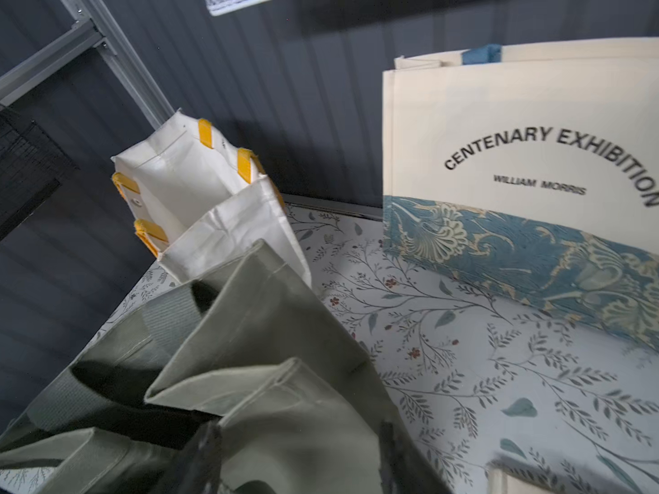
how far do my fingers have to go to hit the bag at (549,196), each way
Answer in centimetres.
Right: 26.1 centimeters, up: 0.5 centimeters, forward: 26.0 centimeters
